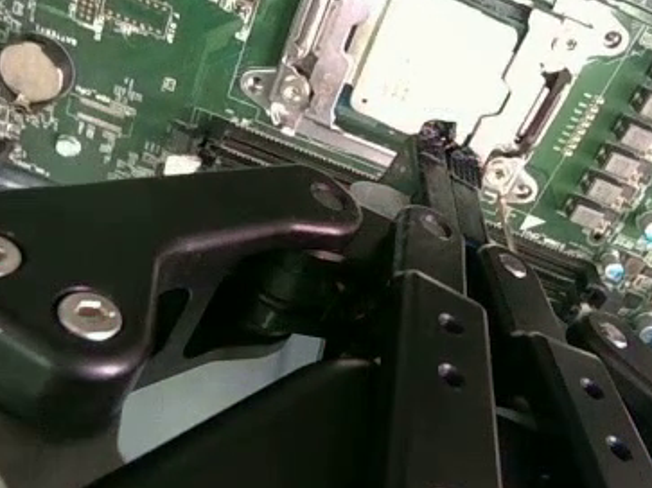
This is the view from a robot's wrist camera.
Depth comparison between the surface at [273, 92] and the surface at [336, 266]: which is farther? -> the surface at [273, 92]
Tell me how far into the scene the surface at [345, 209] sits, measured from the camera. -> 4.4 inches
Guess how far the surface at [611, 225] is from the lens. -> 9.3 inches
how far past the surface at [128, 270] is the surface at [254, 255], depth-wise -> 1.0 inches
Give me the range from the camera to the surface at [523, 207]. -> 9.3 inches
